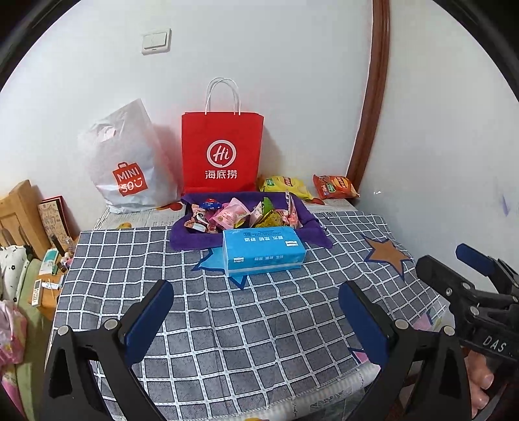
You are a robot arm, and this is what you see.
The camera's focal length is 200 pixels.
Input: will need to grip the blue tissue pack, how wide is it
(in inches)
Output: ~3.6 in
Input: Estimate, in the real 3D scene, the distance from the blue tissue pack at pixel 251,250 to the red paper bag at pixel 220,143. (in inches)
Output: ~12.9 in
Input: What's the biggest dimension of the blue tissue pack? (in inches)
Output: ~6.3 in
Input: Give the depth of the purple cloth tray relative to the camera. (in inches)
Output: ~16.2 in
